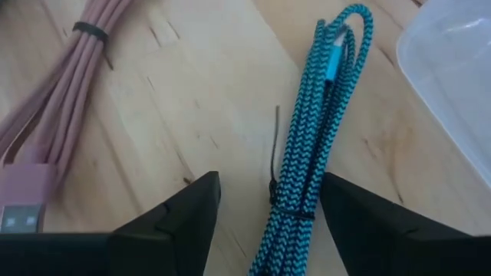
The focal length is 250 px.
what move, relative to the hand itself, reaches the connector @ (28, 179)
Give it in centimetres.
10 left, then 1 up, then 1 back

